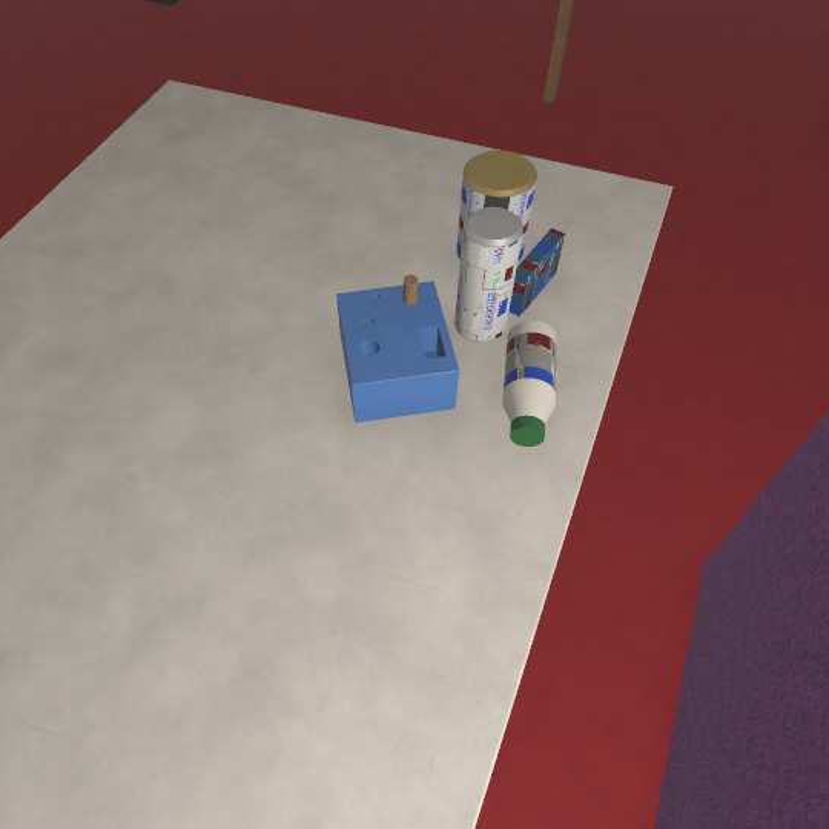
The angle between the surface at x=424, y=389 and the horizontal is 90°.
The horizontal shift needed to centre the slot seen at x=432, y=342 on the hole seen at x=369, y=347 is 2 inches.
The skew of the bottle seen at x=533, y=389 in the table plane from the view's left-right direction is 83°.
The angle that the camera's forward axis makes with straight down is 36°.
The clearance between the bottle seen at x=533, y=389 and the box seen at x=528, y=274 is 2 inches.
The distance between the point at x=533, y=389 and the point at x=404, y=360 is 5 inches.
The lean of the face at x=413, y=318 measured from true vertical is 90°.
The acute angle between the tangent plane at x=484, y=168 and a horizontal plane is 0°.
